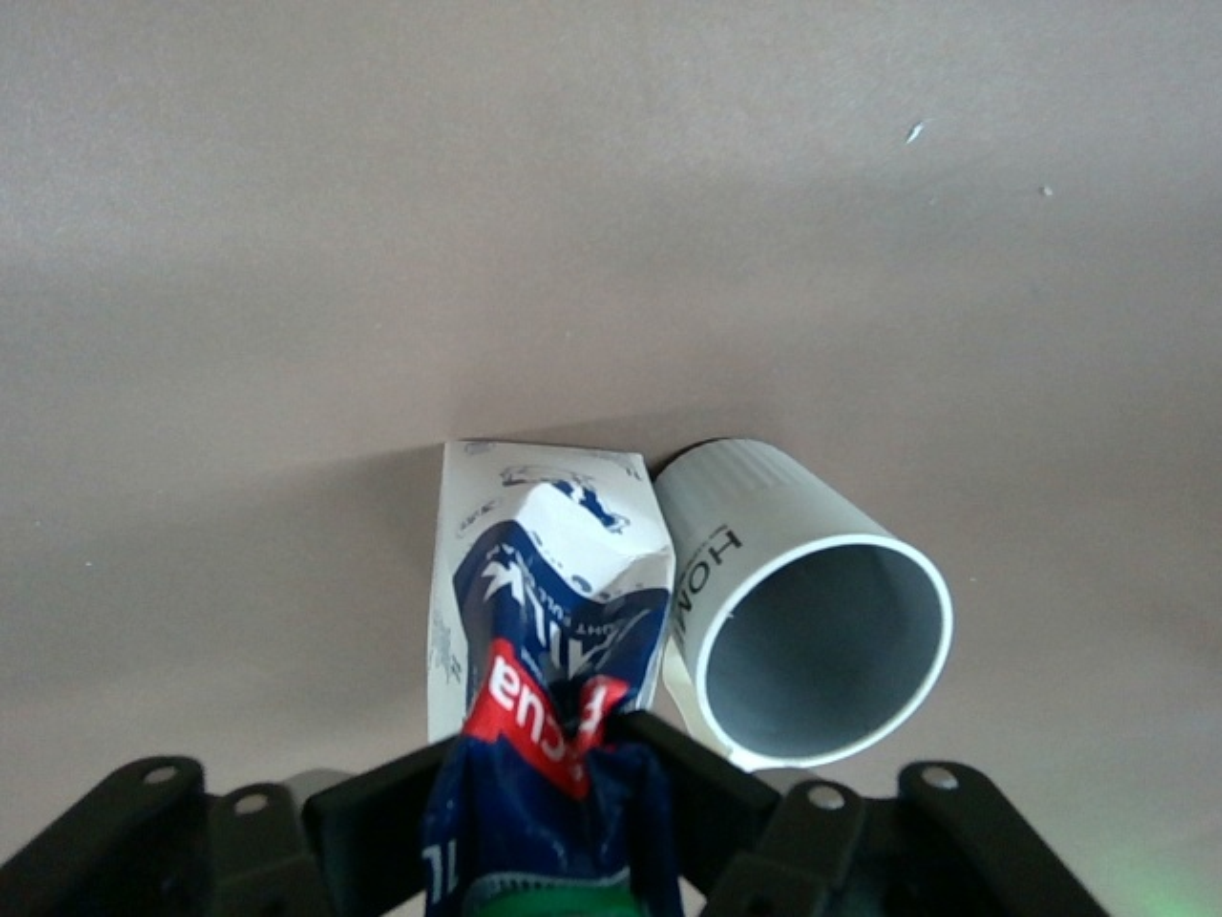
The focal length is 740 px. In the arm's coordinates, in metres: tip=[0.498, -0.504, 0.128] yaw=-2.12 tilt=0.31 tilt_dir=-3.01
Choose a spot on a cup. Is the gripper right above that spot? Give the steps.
Cup: pixel (757, 692)
Going straight down, the gripper lands at: (521, 519)
Offset right in the picture ≈ 0.074 m
Offset up in the picture ≈ -0.048 m
Picture right, in the arm's axes = (cos(yaw), sin(yaw)) = (cos(-2.12), sin(-2.12)) = (-0.522, -0.853)
Picture up, in the arm's axes = (-sin(yaw), cos(yaw)) = (0.853, -0.522)
Move = offset right · picture right + offset up · picture up = 0.074 · (-0.522, -0.853) + (-0.048) · (0.853, -0.522) = (-0.080, -0.038) m
New position = tip + move = (0.498, -0.504) + (-0.080, -0.038) = (0.418, -0.542) m
Length of the move = √((-0.080)² + (-0.038)²) = 0.089 m
Lined up (within 0.02 m)? 0.089 ≥ 0.02, so no
